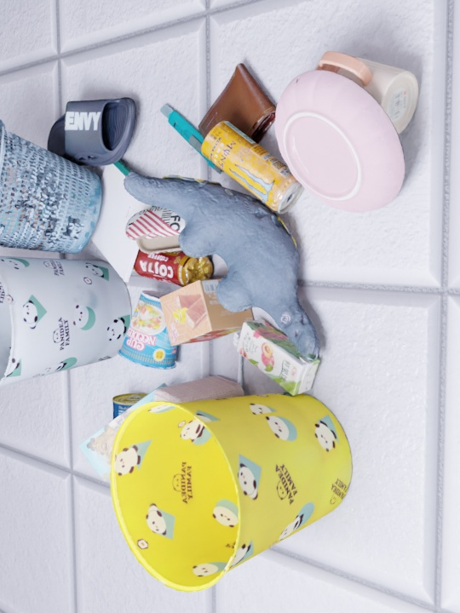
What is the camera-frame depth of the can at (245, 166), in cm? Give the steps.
Edge pixels: (207, 134), (296, 200)
Physical size across the view ≈ 15.3 cm
Apparent size = √((296 - 207)² + (200 - 134)²) = 111 px
Focal length ≈ 780 px
Depth = focal length · physical size / apparent size = 780 · 15.3 / 111 = 107.5 cm
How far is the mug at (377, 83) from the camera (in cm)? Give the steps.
Edge pixels: (324, 52), (410, 122)
Physical size across the view ≈ 13.2 cm
Apparent size = √((410 - 324)² + (122 - 52)²) = 111 px
Depth = focal length · physical size / apparent size = 780 · 13.2 / 111 = 92.8 cm
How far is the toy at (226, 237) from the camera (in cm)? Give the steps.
Edge pixels: (169, 177), (319, 356)
Physical size across the view ≈ 32.0 cm
Apparent size = √((319 - 169)² + (356 - 177)²) = 234 px
Depth = focal length · physical size / apparent size = 780 · 32.0 / 234 = 106.7 cm
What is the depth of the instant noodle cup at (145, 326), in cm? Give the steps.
Edge pixels: (158, 296), (137, 364)
Physical size across the view ≈ 11.4 cm
Apparent size = √((158 - 137)² + (364 - 296)²) = 71 px
Depth = focal length · physical size / apparent size = 780 · 11.4 / 71 = 125.2 cm
